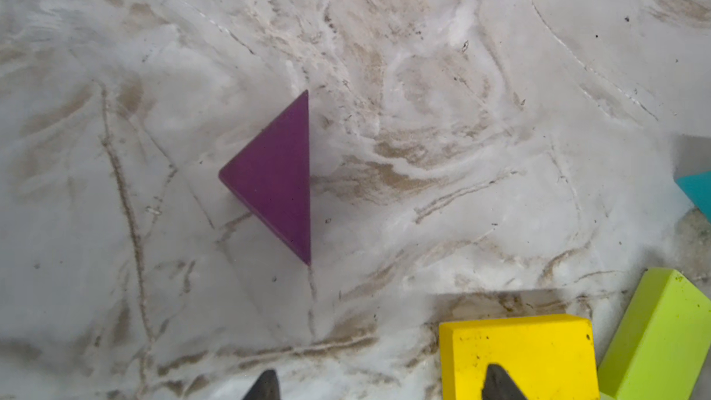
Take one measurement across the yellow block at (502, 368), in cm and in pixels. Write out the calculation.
Actual span: about 6.3 cm
Edges: (441, 372), (595, 362)
Span in the image = sqrt((595 - 441)^2 + (372 - 362)^2) = 154 px
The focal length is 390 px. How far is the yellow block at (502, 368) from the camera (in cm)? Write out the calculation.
Distance from the camera = focal length * actual span / span in the image = 390 * 6.3 / 154 = 16.0 cm
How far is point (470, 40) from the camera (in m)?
0.189
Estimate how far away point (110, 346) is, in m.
0.136
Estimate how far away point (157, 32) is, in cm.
15.9
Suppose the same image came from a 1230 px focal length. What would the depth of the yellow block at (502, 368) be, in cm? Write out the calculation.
Distance from the camera = focal length * actual span / span in the image = 1230 * 6.3 / 154 = 50.3 cm
